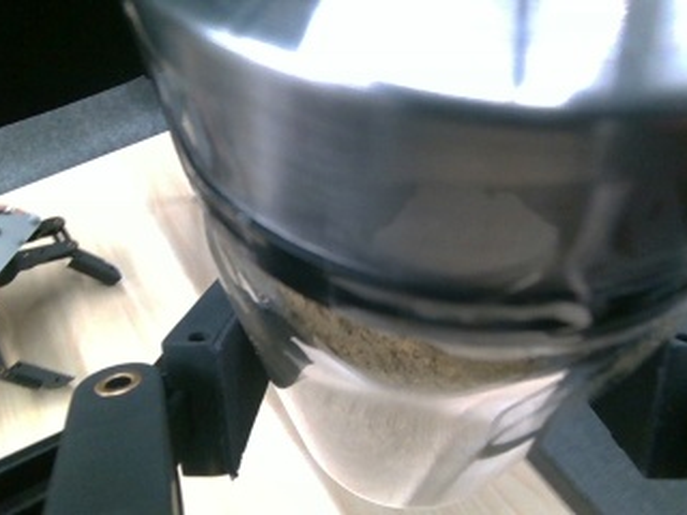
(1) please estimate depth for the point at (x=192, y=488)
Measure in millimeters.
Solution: The camera is 328 mm from the point at (x=192, y=488).
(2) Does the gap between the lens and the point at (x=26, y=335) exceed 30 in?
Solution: No.
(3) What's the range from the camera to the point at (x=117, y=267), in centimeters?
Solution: Around 44.6 cm.
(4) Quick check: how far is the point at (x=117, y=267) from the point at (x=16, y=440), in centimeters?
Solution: 15.8 cm
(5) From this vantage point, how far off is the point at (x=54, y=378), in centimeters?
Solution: The point at (x=54, y=378) sits about 35.9 cm away.
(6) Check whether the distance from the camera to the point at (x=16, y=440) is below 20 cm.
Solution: No.
